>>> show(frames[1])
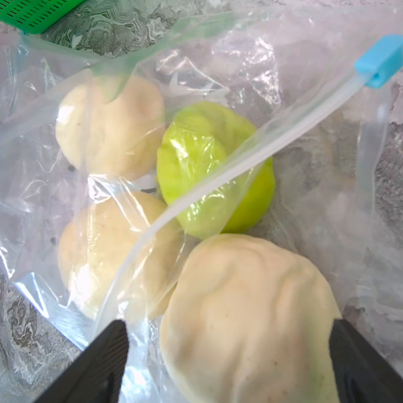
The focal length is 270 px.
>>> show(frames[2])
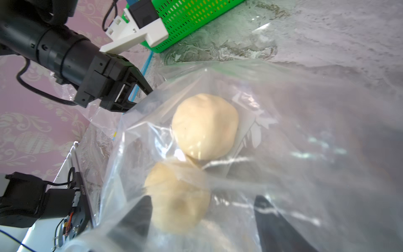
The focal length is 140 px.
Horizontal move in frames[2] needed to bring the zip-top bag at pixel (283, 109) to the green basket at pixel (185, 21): left.
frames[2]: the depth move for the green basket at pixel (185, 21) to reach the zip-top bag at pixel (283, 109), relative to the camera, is closer
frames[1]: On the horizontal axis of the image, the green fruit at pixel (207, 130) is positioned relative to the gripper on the left.
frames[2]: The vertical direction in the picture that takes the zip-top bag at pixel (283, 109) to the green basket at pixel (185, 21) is up.
